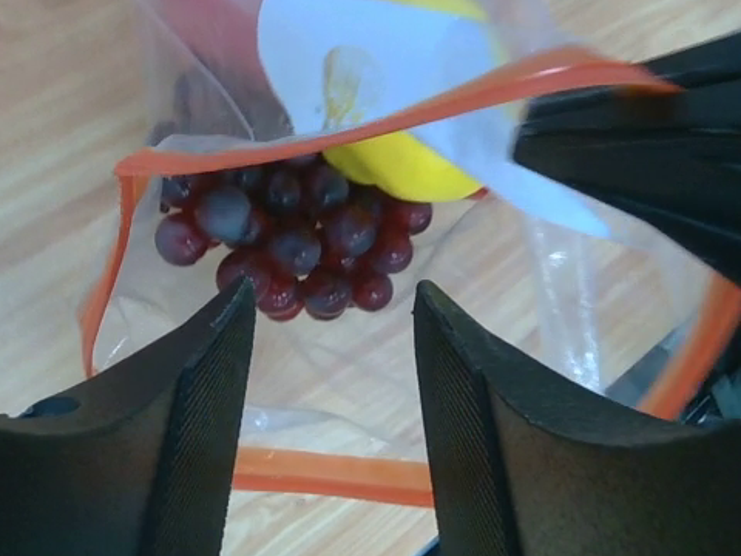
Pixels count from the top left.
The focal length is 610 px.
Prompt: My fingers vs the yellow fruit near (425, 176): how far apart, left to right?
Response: 1.2 inches to the right

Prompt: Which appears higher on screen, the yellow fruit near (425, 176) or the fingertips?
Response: the yellow fruit near (425, 176)

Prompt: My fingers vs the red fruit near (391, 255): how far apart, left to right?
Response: 0.9 inches to the right

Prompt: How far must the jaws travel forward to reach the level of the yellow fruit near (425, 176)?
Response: 2.3 inches

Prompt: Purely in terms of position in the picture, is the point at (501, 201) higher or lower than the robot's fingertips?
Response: higher

